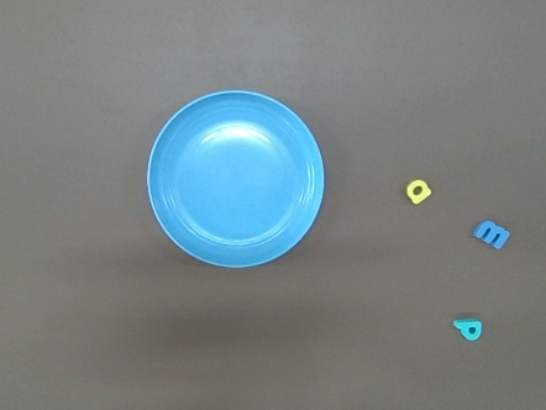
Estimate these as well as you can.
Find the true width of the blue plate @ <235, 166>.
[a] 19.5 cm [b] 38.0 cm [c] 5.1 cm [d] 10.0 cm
a
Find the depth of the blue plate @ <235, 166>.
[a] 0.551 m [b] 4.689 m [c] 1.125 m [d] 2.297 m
a
